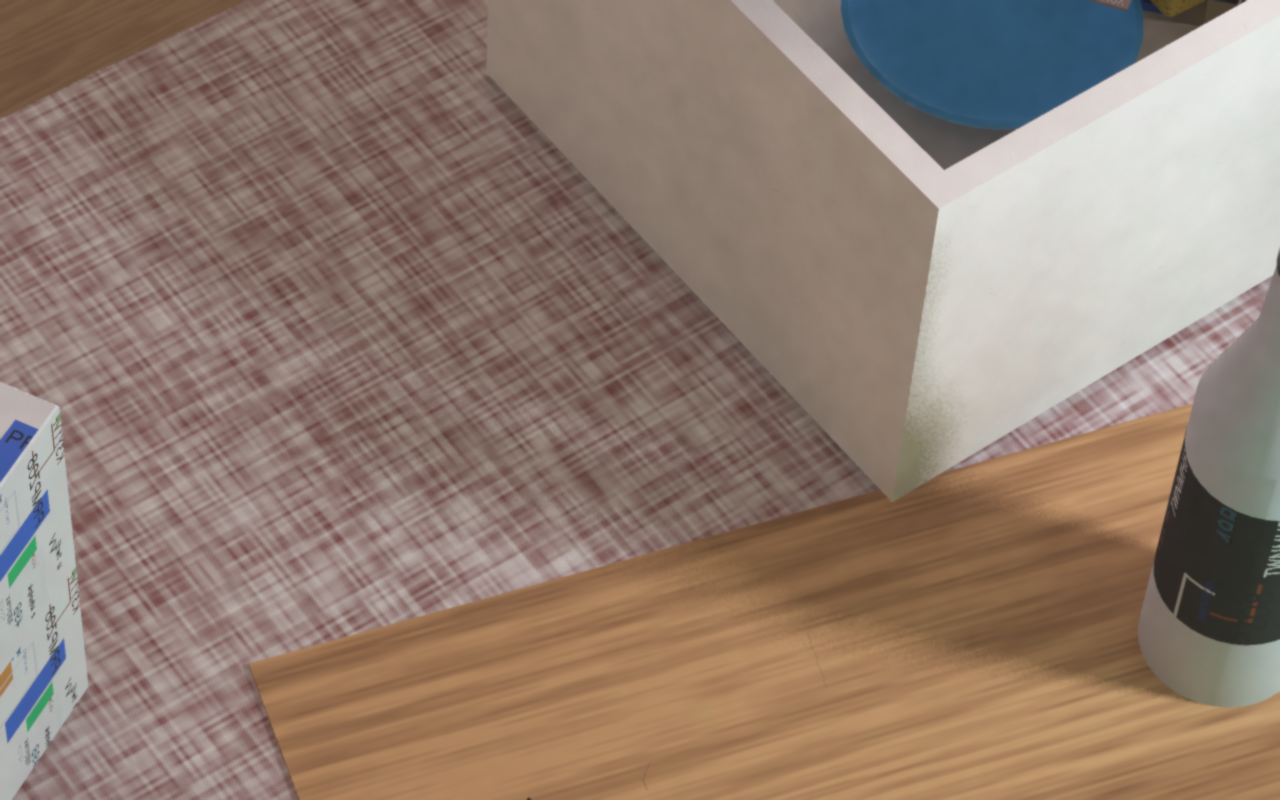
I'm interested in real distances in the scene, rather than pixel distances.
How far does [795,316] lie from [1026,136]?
144mm

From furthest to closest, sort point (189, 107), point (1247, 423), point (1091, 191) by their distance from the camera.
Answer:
point (189, 107)
point (1091, 191)
point (1247, 423)

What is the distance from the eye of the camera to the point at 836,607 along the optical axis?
1.54 m

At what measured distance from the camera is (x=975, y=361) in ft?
5.02

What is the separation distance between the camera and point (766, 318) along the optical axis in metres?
1.58

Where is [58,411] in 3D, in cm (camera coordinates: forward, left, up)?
(137.3, 19.0, -0.4)

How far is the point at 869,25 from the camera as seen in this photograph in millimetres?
1692

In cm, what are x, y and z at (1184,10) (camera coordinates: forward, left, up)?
(171.9, -22.3, 15.9)

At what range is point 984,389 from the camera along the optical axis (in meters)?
1.55

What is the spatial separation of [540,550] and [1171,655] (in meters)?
0.23

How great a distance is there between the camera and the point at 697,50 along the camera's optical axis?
60.09 inches

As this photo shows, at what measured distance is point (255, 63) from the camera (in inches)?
66.46

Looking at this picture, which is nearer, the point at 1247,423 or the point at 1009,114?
the point at 1247,423

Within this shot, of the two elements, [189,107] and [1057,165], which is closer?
[1057,165]

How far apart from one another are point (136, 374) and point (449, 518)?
0.14m

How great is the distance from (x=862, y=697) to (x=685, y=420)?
5.48 inches

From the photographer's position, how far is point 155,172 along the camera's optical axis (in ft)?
5.42

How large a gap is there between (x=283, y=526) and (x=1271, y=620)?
362 mm

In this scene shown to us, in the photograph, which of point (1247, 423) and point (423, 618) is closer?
point (1247, 423)

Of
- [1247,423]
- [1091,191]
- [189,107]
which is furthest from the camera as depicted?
[189,107]

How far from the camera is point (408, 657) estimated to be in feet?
4.97

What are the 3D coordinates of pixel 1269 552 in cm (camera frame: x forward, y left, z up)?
(144.2, -21.6, -5.2)

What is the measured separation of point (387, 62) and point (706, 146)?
0.19 metres
